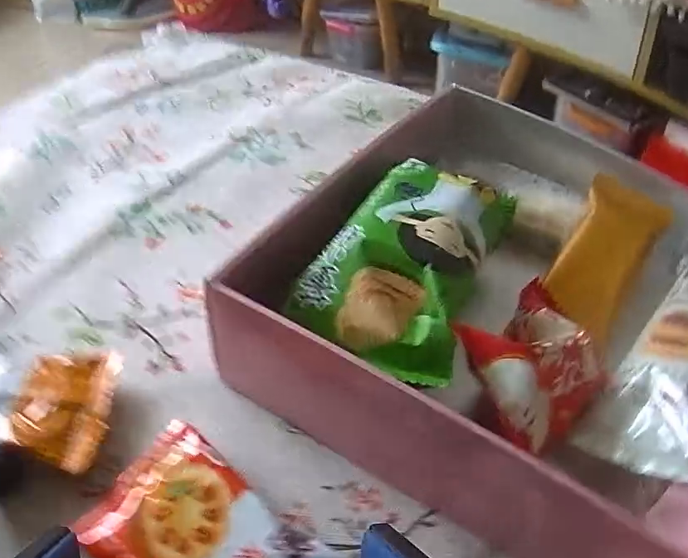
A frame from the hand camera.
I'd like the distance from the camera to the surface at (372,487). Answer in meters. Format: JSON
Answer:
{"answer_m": 0.19}
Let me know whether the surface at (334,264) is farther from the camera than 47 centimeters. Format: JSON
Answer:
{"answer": false}
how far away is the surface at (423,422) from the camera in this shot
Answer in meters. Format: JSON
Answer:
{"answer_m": 0.16}
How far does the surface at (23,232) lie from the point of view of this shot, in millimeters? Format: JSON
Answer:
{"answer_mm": 271}
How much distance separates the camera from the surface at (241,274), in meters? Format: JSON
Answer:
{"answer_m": 0.19}
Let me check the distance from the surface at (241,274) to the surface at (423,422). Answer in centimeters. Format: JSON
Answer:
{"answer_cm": 7}
